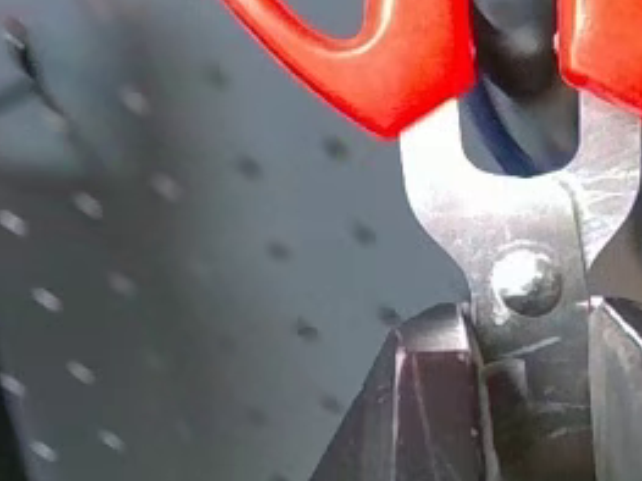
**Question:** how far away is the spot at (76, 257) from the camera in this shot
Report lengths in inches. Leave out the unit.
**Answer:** 11.7

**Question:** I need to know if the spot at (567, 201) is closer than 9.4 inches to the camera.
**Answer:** Yes

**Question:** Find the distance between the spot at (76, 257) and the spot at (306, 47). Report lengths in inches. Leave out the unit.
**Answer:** 8.4

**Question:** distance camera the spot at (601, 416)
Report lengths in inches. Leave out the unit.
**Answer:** 3.6

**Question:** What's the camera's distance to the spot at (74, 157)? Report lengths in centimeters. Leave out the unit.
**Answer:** 28.5

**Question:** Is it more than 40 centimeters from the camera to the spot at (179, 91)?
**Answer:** No

